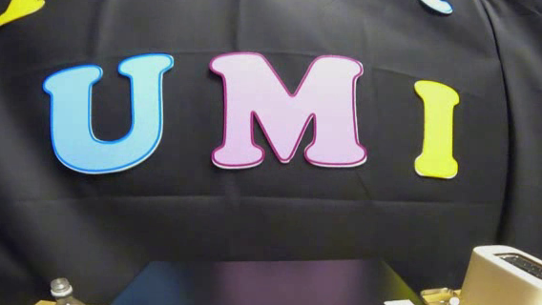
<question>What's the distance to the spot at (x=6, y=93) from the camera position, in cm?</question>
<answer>Roughly 55.6 centimetres.</answer>
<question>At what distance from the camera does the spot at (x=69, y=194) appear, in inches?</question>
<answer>The depth is 23.0 inches.</answer>
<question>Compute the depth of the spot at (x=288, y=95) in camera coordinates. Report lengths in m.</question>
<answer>Estimated at 0.696 metres.</answer>
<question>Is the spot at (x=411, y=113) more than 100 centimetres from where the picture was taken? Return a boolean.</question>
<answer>False</answer>
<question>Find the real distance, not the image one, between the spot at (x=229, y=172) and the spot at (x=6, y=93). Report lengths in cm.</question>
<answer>Best guess: 61.6 centimetres.</answer>
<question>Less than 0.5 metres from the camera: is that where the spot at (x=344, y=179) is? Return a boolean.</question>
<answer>False</answer>
